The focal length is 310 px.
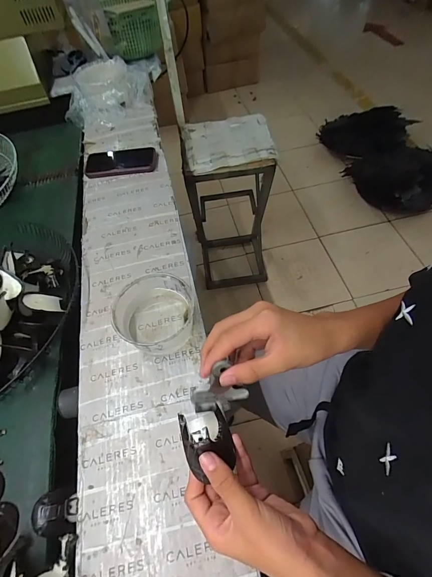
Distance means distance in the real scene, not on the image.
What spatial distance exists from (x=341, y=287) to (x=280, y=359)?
49.82 inches

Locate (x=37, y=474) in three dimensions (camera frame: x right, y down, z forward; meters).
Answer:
(-0.237, 0.247, 0.417)

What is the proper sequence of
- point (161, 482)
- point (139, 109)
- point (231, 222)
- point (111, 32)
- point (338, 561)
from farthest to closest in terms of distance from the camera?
point (231, 222), point (111, 32), point (139, 109), point (161, 482), point (338, 561)

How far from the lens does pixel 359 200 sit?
1.75m

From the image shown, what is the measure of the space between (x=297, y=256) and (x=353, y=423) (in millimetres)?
1274

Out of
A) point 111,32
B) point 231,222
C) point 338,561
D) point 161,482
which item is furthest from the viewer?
point 231,222

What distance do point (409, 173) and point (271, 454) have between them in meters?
1.57

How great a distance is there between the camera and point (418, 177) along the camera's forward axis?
166.6 cm

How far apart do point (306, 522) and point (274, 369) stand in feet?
0.47

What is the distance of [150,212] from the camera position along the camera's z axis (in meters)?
0.64

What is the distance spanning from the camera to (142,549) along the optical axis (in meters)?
0.35

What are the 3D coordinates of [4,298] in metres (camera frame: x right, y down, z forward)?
(-0.338, 0.016, 0.500)

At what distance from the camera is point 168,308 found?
498 millimetres

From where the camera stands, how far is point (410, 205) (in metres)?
1.64

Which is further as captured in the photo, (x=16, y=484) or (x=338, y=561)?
(x=16, y=484)

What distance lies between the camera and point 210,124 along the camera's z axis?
1116 millimetres

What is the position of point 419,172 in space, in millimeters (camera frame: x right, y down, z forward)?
(1089, -620, 1674)

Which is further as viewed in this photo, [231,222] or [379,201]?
[231,222]

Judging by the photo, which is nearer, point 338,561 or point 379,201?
point 338,561

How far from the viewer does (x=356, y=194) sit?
176.7cm

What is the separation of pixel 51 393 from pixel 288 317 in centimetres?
38.7

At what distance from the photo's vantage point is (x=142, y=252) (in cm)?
58.2

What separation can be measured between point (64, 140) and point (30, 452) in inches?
33.33
